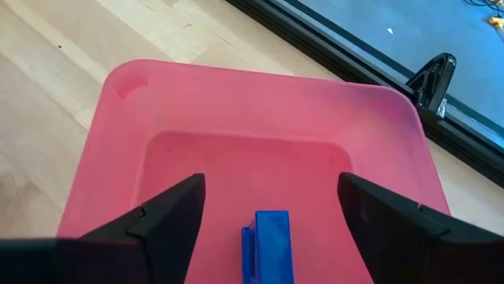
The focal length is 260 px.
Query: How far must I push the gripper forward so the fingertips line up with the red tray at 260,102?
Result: 7.6cm
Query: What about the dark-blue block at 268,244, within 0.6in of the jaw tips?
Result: No
